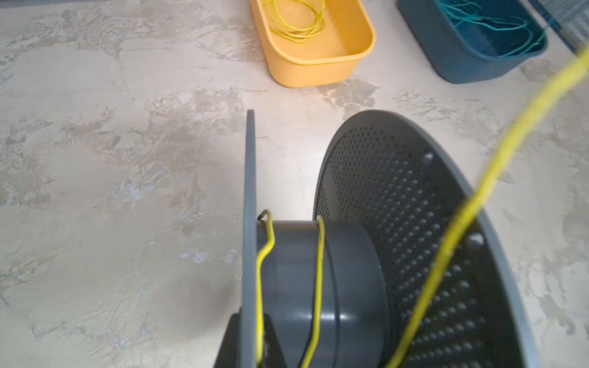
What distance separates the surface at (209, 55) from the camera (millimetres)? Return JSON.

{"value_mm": 402}

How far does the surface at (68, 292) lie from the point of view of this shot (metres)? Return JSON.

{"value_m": 0.244}

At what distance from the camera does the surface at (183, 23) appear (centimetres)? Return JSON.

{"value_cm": 41.4}

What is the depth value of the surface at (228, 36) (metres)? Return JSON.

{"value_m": 0.425}

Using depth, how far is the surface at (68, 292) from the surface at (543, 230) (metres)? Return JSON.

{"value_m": 0.625}

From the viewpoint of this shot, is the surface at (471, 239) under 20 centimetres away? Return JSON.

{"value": true}

